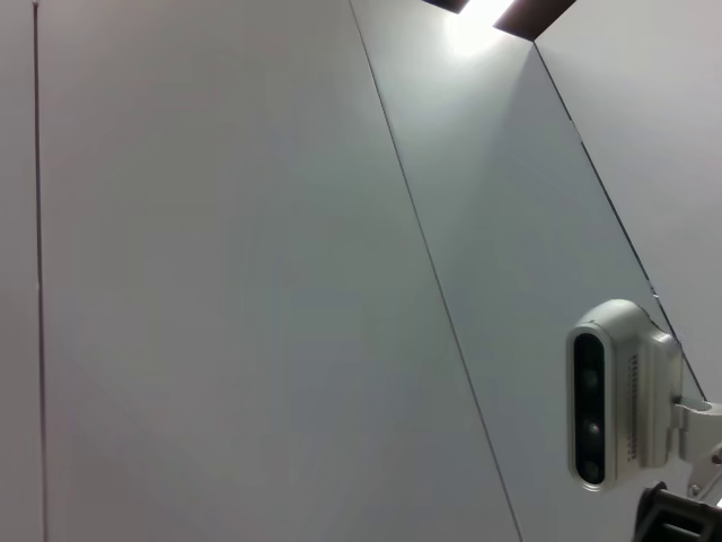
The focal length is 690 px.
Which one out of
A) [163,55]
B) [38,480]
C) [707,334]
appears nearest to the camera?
[38,480]

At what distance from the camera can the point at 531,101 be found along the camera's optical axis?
1025 mm

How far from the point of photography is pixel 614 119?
1015 mm

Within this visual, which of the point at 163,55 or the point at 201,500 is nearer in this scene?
the point at 201,500

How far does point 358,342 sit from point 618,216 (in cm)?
55.1

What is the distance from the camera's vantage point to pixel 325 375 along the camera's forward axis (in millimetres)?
607

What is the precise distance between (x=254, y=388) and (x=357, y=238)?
20.8 centimetres

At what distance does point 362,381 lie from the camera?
626mm

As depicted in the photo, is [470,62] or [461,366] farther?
[470,62]

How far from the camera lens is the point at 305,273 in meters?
0.645

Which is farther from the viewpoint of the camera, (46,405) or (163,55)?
(163,55)

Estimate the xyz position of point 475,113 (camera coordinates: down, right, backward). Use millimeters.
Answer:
(-216, 164, -927)

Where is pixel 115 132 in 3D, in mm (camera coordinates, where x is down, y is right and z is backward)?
(-124, -208, -606)

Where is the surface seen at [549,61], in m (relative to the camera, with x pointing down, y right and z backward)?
(-0.340, 0.314, -1.107)

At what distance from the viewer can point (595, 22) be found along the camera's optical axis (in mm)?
1040

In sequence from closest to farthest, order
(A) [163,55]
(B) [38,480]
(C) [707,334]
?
(B) [38,480]
(A) [163,55]
(C) [707,334]

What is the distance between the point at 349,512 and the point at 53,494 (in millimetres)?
225

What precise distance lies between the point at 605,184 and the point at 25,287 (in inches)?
32.17

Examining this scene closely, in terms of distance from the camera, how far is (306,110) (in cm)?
74.8

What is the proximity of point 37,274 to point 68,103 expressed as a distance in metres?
0.168

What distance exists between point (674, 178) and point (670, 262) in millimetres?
114

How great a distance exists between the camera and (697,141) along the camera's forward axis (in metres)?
0.921

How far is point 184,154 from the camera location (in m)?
0.634
